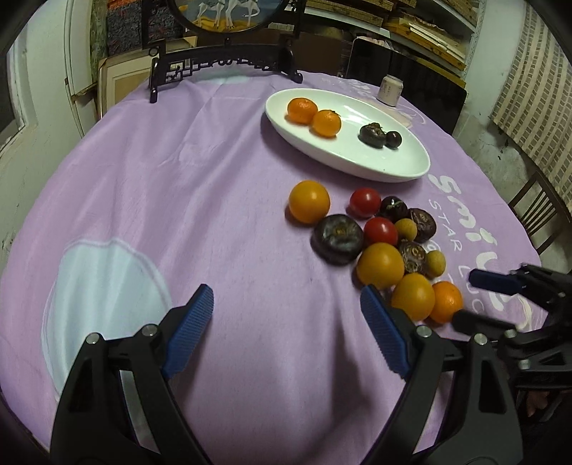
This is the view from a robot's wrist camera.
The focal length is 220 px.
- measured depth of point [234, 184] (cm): 20.3
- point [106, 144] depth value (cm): 22.5
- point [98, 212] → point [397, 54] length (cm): 275.4
